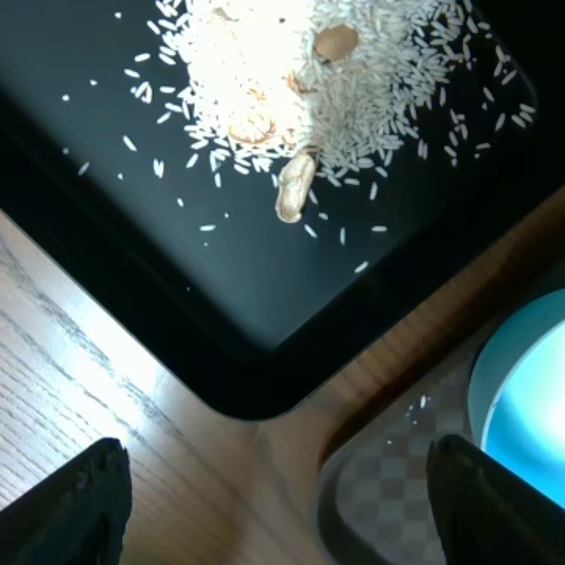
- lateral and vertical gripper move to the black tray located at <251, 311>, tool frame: left by 1.0 cm, then down by 3.8 cm
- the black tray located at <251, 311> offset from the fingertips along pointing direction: 12.6 cm
